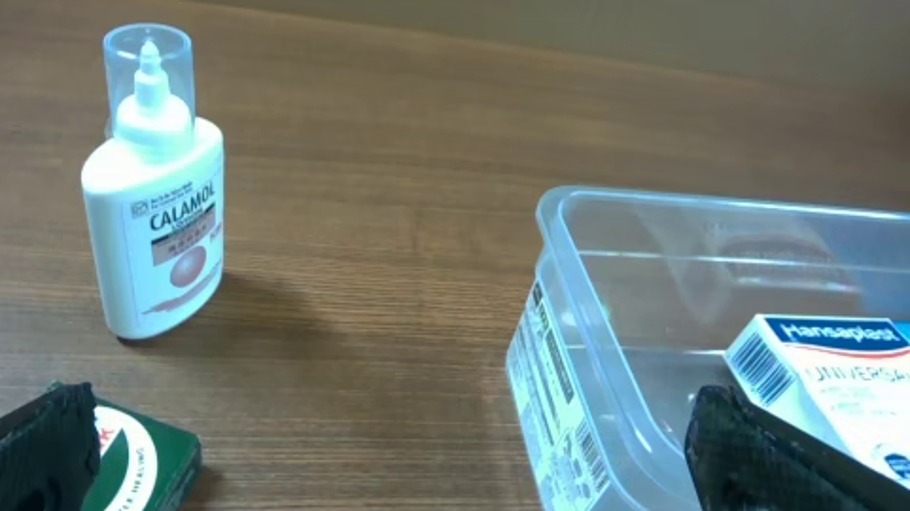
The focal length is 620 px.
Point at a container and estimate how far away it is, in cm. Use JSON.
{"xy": [663, 267], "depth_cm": 28.9}
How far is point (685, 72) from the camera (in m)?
0.629
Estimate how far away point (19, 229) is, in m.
0.321
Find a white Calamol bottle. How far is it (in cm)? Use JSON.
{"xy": [154, 171], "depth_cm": 22.9}
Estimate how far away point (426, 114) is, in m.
0.479
